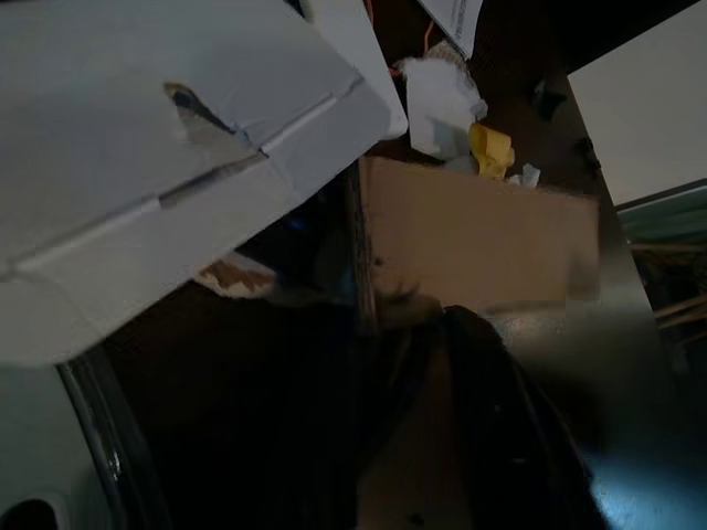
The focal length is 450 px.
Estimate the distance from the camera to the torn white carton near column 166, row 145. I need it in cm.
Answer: The torn white carton near column 166, row 145 lies at roughly 7.3 centimeters from the camera.
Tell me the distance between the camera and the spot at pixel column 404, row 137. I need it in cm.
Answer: The estimated depth of the spot at pixel column 404, row 137 from the camera is 14.4 centimeters.
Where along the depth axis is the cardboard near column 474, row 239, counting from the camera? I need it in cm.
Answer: From where the picture was taken, the cardboard near column 474, row 239 is about 11.9 centimeters away.
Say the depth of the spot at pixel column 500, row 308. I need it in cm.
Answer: From the viewpoint of this photo, the spot at pixel column 500, row 308 is 12.9 centimeters away.
